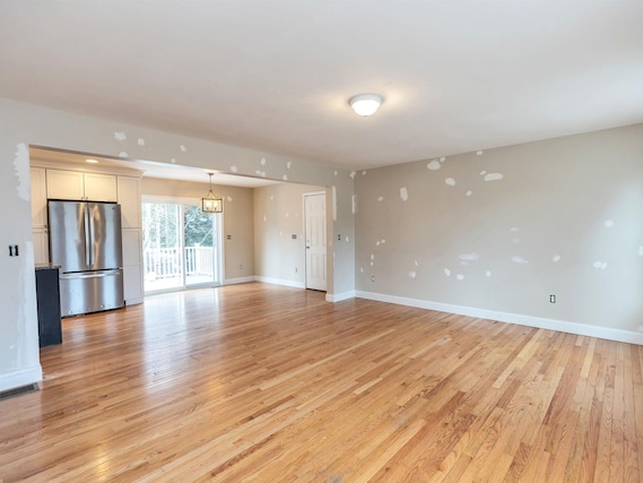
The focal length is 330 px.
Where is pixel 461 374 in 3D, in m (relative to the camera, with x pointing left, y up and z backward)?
(-1.28, -1.21, -2.98)

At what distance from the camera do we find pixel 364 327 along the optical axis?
449 cm

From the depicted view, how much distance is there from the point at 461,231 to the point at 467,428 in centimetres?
331

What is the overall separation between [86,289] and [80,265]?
1.26 feet

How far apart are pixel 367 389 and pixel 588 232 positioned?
332 cm

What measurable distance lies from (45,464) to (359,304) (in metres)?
4.46

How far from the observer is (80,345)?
3999 millimetres

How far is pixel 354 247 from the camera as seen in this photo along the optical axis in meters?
6.48

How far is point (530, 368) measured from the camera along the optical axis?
310 centimetres

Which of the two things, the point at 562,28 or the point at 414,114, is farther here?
the point at 414,114

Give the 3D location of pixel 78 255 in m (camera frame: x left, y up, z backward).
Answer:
(3.74, -0.21, -5.32)

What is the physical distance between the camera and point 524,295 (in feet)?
14.5

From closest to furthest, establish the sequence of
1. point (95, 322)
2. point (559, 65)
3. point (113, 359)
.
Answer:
point (559, 65)
point (113, 359)
point (95, 322)

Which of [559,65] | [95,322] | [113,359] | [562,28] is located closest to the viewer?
[562,28]

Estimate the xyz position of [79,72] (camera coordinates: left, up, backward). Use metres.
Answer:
(1.70, 1.19, -2.43)

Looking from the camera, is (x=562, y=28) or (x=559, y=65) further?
(x=559, y=65)

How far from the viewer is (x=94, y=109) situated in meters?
3.10

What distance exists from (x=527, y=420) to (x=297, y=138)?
3.53 m

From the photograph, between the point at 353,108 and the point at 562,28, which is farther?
the point at 353,108

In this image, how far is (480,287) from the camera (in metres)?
4.81

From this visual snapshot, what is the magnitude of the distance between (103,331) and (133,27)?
3.98m

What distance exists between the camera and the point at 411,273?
18.4ft

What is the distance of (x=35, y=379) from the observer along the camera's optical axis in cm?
303
